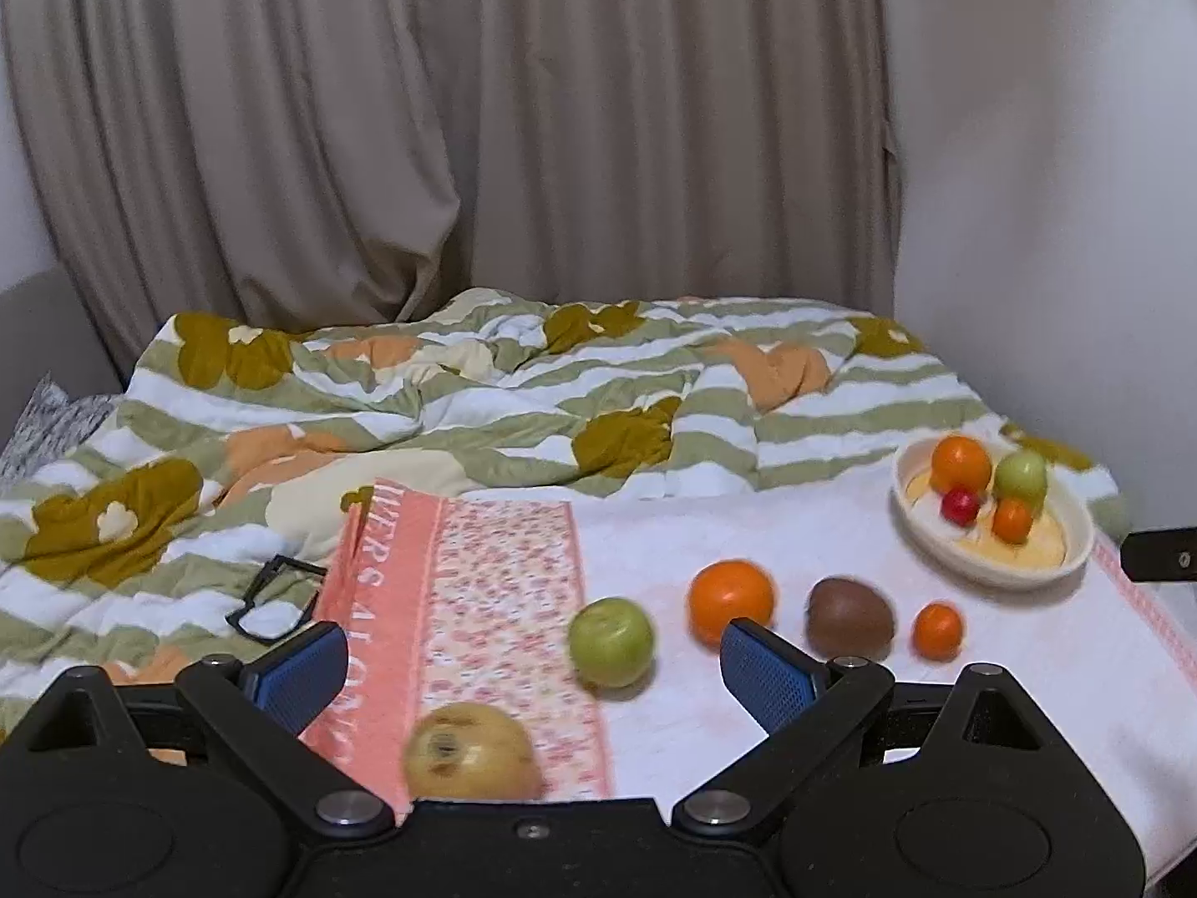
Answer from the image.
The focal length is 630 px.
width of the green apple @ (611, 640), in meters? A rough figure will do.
0.05m
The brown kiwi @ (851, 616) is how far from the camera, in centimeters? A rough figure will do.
34cm
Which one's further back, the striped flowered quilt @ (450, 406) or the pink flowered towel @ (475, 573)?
the striped flowered quilt
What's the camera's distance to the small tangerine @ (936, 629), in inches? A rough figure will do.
13in
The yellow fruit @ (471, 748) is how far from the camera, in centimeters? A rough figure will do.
27cm
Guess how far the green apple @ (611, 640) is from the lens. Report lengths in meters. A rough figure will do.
0.34m
